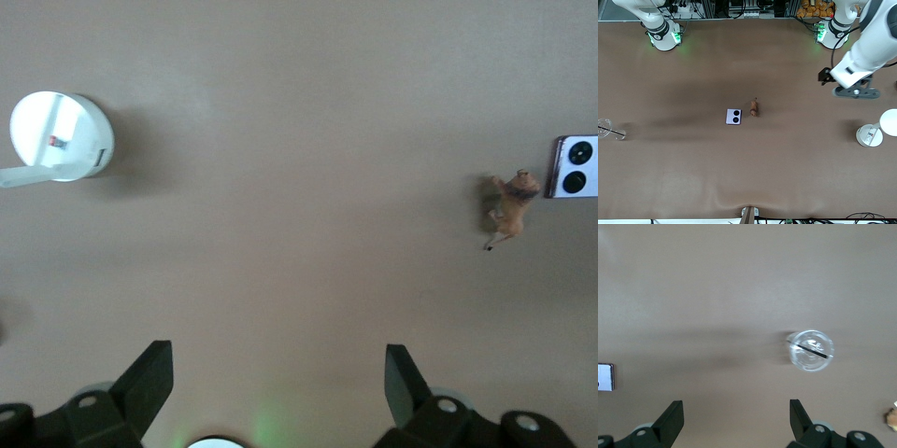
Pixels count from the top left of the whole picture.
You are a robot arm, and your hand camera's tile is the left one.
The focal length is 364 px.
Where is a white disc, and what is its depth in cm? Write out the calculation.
Location: (61, 136)
Edges: (51, 91), (58, 180)
Apparent span = √((58 - 51)² + (180 - 91)²) = 89 px
Real span ≈ 11.4 cm
Depth = focal length × real span / apparent span = 364 × 11.4 / 89 = 46.6 cm
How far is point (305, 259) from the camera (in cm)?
55.9
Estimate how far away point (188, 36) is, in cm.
47.1
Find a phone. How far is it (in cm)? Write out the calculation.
Location: (575, 168)
Edges: (570, 135), (570, 198)
Apparent span = 198 - 135 = 63 px
Real span ≈ 8.6 cm
Depth = focal length × real span / apparent span = 364 × 8.6 / 63 = 49.7 cm
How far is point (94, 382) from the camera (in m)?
0.642
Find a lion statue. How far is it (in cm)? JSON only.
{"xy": [509, 207], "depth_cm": 47.9}
